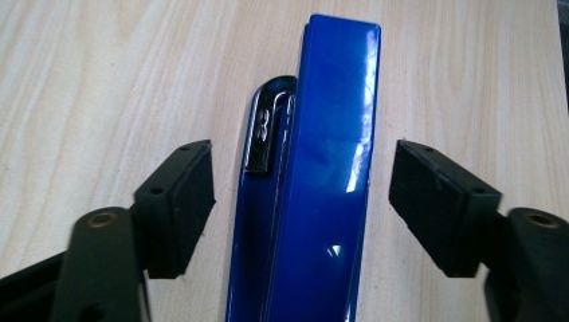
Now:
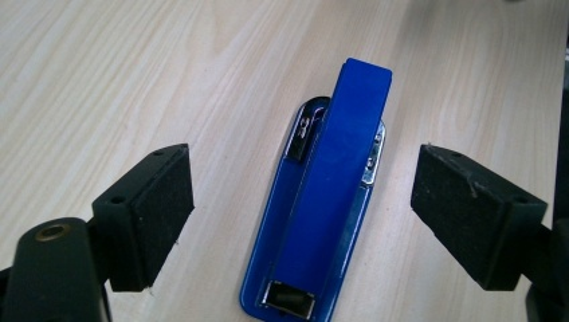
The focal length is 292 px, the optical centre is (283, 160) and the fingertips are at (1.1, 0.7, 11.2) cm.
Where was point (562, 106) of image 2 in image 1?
[562, 44]
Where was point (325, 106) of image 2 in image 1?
[288, 90]
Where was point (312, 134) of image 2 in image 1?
[276, 134]
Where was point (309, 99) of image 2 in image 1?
[264, 83]
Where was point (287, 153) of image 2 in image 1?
[248, 163]
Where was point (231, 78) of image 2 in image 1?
[152, 70]
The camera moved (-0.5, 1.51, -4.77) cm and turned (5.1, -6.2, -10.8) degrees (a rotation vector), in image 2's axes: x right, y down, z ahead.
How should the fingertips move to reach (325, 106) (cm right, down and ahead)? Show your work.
Same point in image 1: (288, 90)
Lens distortion: small
Corrected for the turn = (288, 90) rotated by (-5.1, 6.2, 10.8) degrees = (330, 121)
Disparity in y = 121 − 106 = 15 px
Pixels from centre = 121 − 160 = -39 px
Depth = (focal length × move down − pixels from centre × move ahead) / disparity = (292 × 1.51 − (-39) × (-4.77)) / 15 = (440.92 − 186.03) / 15 = 254.89 / 15 = 17.0 cm
Right of the camera = (x − centre x) × depth / focal length = (325 − 283) × 17.0 / 292 = 2.4 cm
Down from the camera = (y − centre y) × depth / focal length = (106 − 160) × 17.0 / 292 = -3.1 cm
Offset = (right, down, depth) − fingertips = (2.4, -3.1, 17.0) − (1.1, 0.7, 11.2) = (1.3, -3.8, 5.8) cm
Between the fingers? no
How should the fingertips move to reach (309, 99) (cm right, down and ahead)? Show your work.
Same point in image 1: (264, 83)
Lens distortion: small
Corrected for the turn = (264, 83) rotated by (-5.1, 6.2, 10.8) degrees = (308, 111)
Disparity in y = 111 − 99 = 12 px
Pixels from centre = 111 − 160 = -49 px
Depth = (focal length × move down − pixels from centre × move ahead) / disparity = (292 × 1.51 − (-49) × (-4.77)) / 12 = (440.92 − 233.73) / 12 = 207.19 / 12 = 17.3 cm
Right of the camera = (x − centre x) × depth / focal length = (309 − 283) × 17.3 / 292 = 1.5 cm
Down from the camera = (y − centre y) × depth / focal length = (99 − 160) × 17.3 / 292 = -3.6 cm
Offset = (right, down, depth) − fingertips = (1.5, -3.6, 17.3) − (1.1, 0.7, 11.2) = (0.4, -4.3, 6.1) cm
Between the fingers? no
